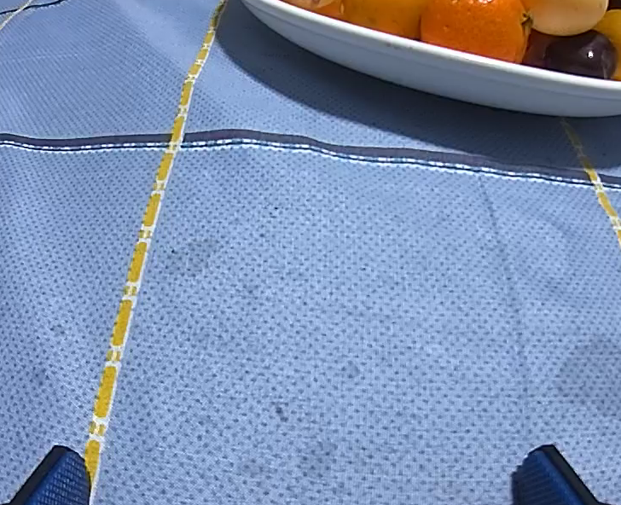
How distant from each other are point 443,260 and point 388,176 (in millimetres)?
38

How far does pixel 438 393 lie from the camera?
122 mm

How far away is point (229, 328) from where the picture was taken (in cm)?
13.4

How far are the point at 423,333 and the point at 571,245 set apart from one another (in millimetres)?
64

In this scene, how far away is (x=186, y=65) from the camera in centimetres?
22.3

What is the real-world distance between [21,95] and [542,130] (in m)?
0.23

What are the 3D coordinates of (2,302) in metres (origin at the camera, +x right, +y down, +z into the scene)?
(-0.093, 0.013, 0.139)

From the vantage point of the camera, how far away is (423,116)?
0.644ft

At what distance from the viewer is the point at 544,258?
15.1 centimetres

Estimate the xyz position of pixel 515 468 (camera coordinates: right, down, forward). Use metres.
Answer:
(0.049, 0.050, 0.109)

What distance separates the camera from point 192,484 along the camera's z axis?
0.11 m

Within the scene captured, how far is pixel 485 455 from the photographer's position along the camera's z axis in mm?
112

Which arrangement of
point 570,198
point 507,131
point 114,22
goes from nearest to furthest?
point 570,198, point 507,131, point 114,22

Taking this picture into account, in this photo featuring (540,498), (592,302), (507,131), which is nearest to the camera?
(540,498)

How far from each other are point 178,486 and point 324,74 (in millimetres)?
172

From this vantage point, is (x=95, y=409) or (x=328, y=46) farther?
(x=328, y=46)

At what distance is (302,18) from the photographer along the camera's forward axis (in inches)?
7.02

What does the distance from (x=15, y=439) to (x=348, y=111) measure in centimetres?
16.0

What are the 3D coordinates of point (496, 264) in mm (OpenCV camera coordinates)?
(55, 3, 149)

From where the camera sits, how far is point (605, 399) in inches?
4.72

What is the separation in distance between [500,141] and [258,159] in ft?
0.30

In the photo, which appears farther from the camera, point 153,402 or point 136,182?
point 136,182

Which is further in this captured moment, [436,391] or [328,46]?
[328,46]
